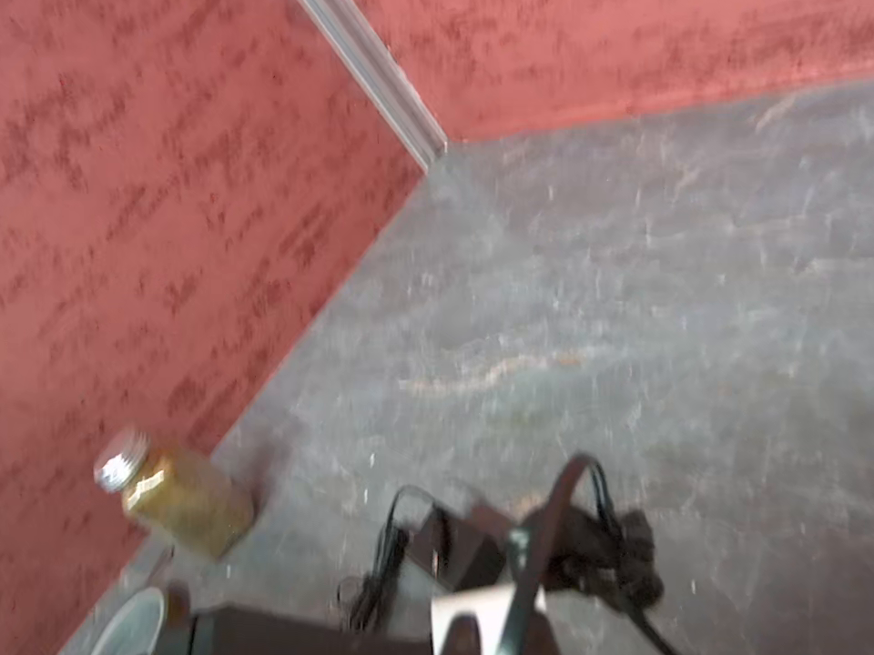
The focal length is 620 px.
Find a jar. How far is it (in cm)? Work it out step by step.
Position in the image: (180, 495)
Edge pixels: (101, 452), (247, 530)
Size in pixels = sqrt((247 - 101)^2 + (530 - 452)^2) = 166 px
Actual size ≈ 12.2 cm
Depth = focal length * actual size / size in pixels = 620 * 12.2 / 166 = 45.6 cm
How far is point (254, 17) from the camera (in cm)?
68.3
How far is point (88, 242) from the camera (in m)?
0.59
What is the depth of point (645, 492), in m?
0.32
